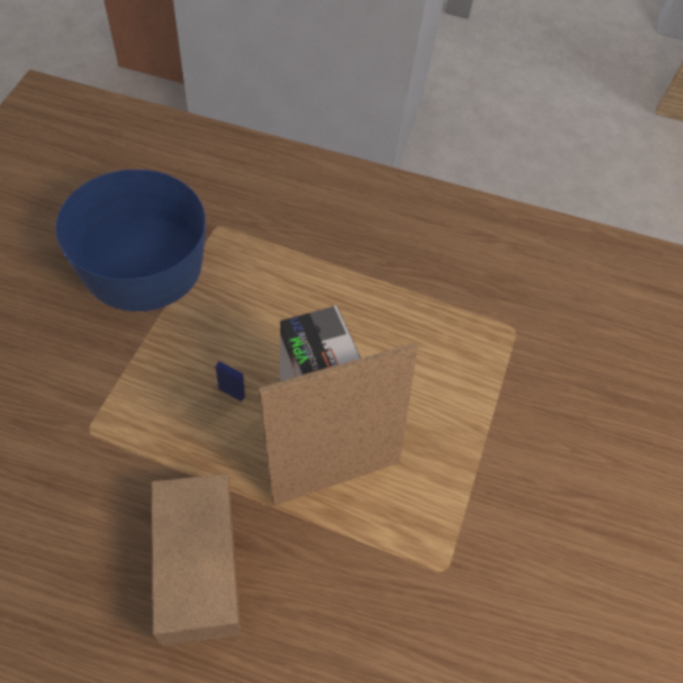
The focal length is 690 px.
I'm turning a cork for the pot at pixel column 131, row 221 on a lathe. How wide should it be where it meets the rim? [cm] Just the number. 17.3
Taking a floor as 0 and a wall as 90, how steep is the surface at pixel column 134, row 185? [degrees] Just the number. 83
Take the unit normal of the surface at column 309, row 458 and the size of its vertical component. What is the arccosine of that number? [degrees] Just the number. 80
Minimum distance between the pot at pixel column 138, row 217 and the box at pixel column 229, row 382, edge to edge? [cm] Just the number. 12.6
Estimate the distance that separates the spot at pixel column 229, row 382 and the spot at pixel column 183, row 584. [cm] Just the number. 23.6
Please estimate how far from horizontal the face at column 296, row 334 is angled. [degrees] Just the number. 0
